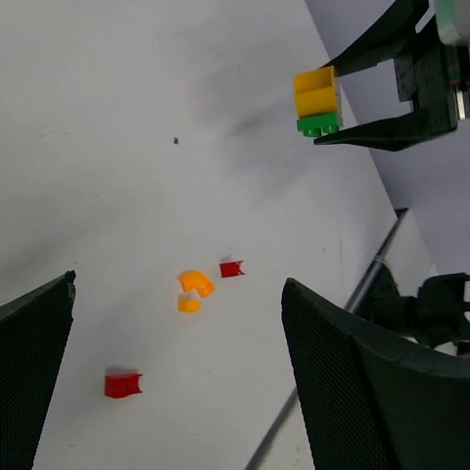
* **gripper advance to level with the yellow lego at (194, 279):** 0.135 m
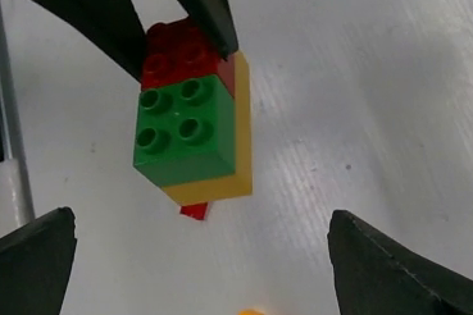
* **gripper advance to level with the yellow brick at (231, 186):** 0.028 m
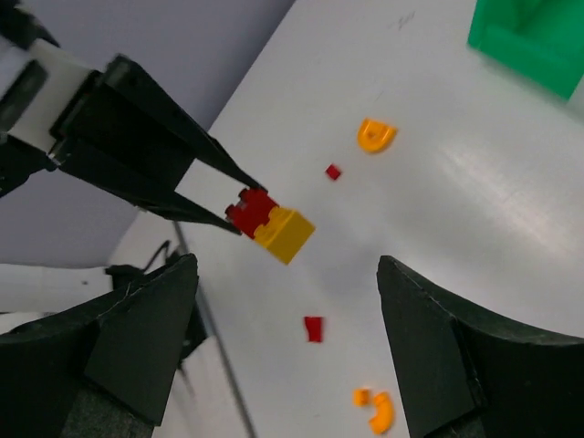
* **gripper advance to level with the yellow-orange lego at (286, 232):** 0.058 m
